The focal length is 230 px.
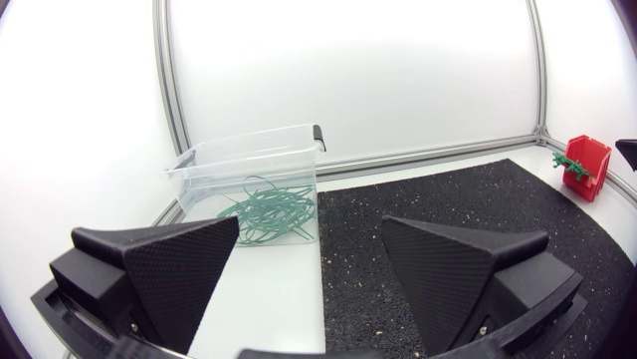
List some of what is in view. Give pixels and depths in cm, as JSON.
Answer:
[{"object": "bin", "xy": [250, 165], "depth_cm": 30.6}]

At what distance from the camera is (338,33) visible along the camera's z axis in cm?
51.4

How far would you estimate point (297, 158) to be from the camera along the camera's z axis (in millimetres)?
302

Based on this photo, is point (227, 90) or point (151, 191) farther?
point (227, 90)

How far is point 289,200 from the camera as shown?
34.4 centimetres

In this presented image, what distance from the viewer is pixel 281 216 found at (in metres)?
0.360

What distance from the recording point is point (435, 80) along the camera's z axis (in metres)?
0.550

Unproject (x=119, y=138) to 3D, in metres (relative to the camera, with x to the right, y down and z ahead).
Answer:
(-0.406, -0.053, 0.356)

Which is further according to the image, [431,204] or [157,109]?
[157,109]

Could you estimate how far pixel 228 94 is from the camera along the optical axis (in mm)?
573

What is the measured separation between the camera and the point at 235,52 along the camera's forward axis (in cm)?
53.2

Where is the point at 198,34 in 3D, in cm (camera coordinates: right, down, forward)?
(-31.2, -36.2, 50.7)

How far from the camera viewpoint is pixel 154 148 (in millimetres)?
482

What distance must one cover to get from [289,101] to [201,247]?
547 mm

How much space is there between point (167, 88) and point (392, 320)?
70.1 cm

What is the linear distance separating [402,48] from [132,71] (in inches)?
27.56

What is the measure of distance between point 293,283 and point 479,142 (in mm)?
711

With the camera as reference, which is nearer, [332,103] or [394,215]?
[394,215]
